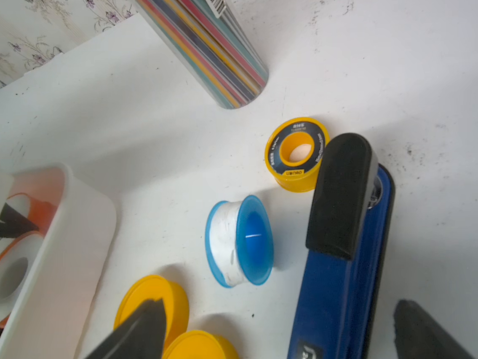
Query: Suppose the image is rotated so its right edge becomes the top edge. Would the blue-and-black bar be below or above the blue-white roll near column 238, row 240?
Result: above
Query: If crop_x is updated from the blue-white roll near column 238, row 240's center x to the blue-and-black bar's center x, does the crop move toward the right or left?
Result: right
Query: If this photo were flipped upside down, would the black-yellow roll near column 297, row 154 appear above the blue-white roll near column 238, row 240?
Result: no
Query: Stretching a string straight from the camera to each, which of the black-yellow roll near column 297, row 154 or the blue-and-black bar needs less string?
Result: the blue-and-black bar
